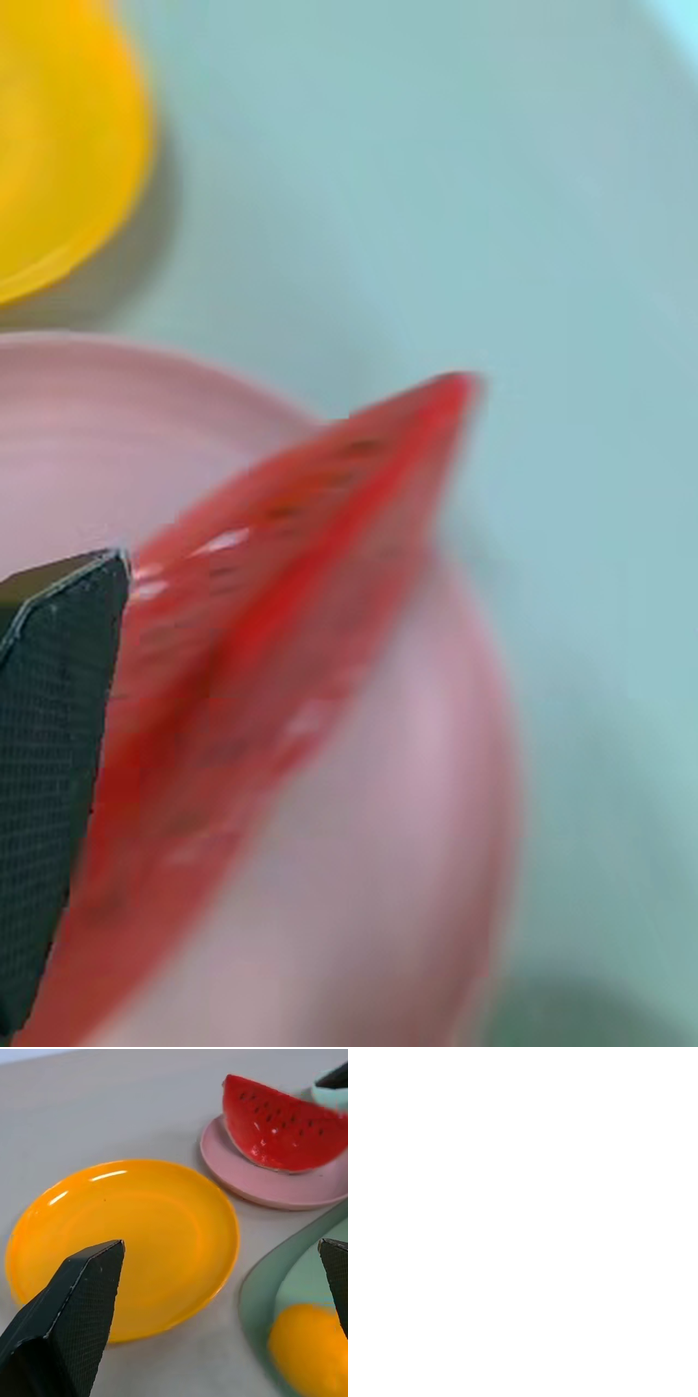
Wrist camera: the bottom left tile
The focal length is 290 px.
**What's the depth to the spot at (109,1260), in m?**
Roughly 0.089 metres

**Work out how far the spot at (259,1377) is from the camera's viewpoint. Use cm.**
Roughly 18.2 centimetres

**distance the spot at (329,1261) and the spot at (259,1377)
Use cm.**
Roughly 12.6 centimetres

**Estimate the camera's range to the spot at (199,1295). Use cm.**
Roughly 21.9 centimetres

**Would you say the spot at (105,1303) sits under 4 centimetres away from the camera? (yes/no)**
No

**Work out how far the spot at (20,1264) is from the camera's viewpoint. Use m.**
Roughly 0.242 metres

